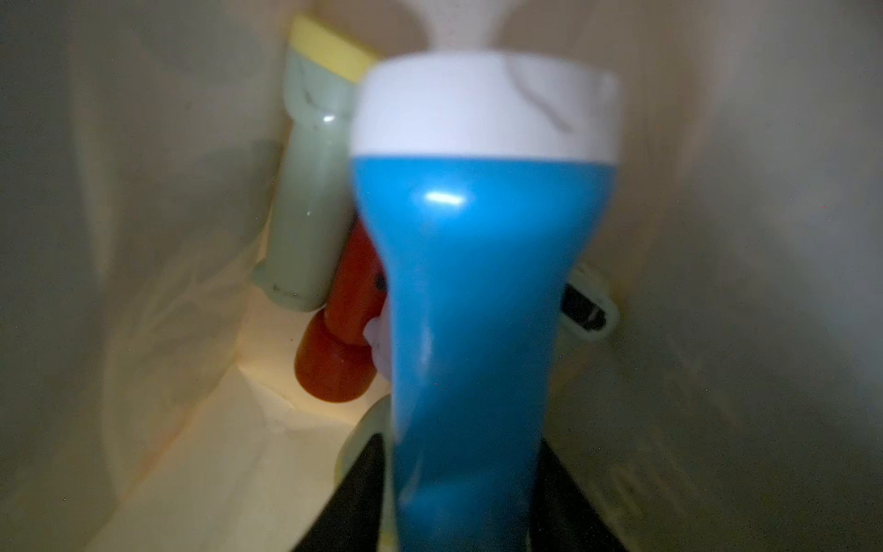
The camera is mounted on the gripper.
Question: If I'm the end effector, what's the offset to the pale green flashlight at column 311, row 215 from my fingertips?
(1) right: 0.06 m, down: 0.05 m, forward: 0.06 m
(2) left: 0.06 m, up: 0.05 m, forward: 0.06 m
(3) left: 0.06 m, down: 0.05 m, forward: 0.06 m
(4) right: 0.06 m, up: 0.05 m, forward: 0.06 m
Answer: (2)

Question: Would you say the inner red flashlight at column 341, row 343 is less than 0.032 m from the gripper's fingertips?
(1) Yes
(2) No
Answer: (2)

